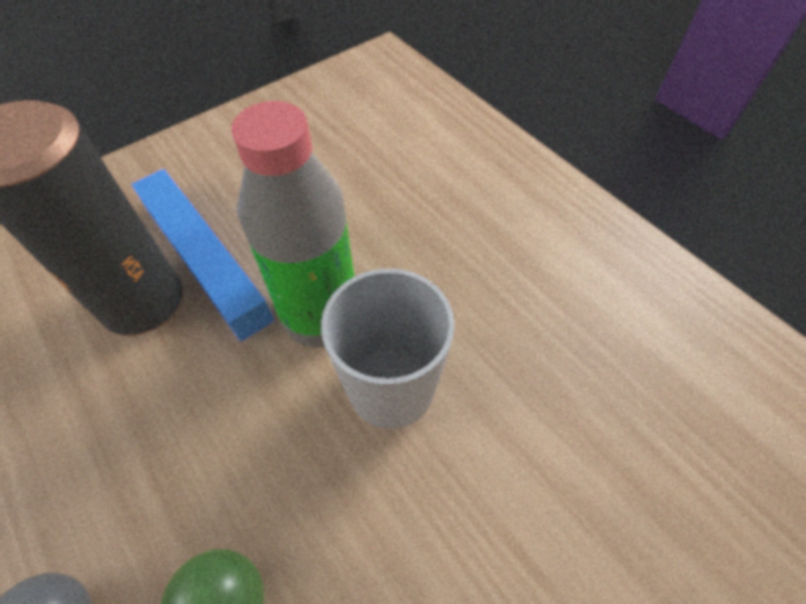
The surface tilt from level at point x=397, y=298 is 86°.
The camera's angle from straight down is 32°.
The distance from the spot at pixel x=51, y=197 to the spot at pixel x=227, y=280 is 10.5 cm.
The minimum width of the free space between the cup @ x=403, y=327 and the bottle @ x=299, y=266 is 1.4 cm.
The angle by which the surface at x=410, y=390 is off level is 87°.
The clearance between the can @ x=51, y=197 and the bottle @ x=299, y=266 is 6.3 cm.
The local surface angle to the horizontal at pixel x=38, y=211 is 90°.
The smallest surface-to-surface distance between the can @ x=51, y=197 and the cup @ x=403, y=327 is 11.4 cm.
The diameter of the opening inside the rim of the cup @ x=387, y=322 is 5.6 cm.
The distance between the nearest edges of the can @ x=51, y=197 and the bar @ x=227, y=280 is 0.8 cm.
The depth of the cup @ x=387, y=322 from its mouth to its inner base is 7.2 cm.
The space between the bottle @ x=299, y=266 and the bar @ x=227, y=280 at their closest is 0.4 cm.
